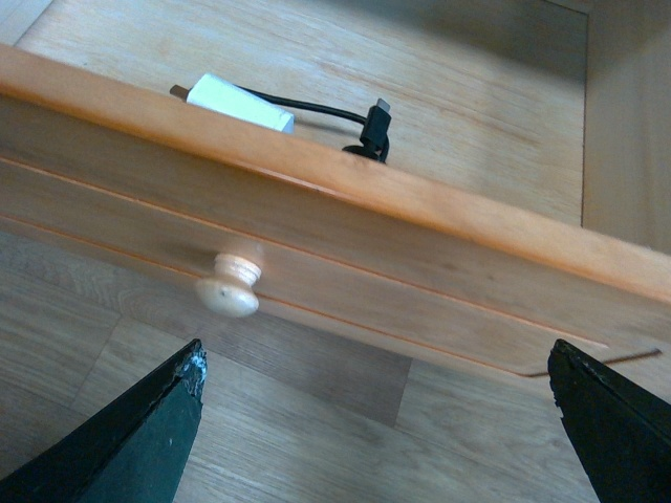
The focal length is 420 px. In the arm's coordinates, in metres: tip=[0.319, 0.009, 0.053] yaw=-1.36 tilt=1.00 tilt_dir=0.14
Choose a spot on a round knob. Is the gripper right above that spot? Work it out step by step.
Round knob: pixel (231, 285)
Going straight down, the gripper lands at: (296, 441)
Error right in the image ≈ -0.040 m
Error up in the image ≈ 0.033 m
Image right, in the arm's axes = (cos(yaw), sin(yaw)) = (cos(-1.36), sin(-1.36)) = (0.209, -0.978)
Image up, in the arm's axes = (-sin(yaw), cos(yaw)) = (0.978, 0.209)
Move = error right · image right + error up · image up = -0.040 · (0.209, -0.978) + 0.033 · (0.978, 0.209) = (0.024, 0.046) m
New position = tip + move = (0.319, 0.009) + (0.024, 0.046) = (0.343, 0.055) m
Distance to move = √(0.024² + 0.046²) = 0.052 m
Lined up (within 0.02 m)? 0.052 ≥ 0.02, so no
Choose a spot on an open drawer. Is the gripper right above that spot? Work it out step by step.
Open drawer: pixel (316, 178)
Going straight down, the gripper lands at: (296, 441)
Error right in the image ≈ -0.015 m (as if seen from straight overhead; perspective puts the point's pixel right of the landing spot)
Error up in the image ≈ 0.036 m
Image right, in the arm's axes = (cos(yaw), sin(yaw)) = (cos(-1.36), sin(-1.36)) = (0.209, -0.978)
Image up, in the arm's axes = (-sin(yaw), cos(yaw)) = (0.978, 0.209)
Move = error right · image right + error up · image up = -0.015 · (0.209, -0.978) + 0.036 · (0.978, 0.209) = (0.032, 0.022) m
New position = tip + move = (0.319, 0.009) + (0.032, 0.022) = (0.351, 0.031) m
Distance to move = √(0.032² + 0.022²) = 0.039 m
Lined up (within 0.02 m)? 0.039 ≥ 0.02, so no
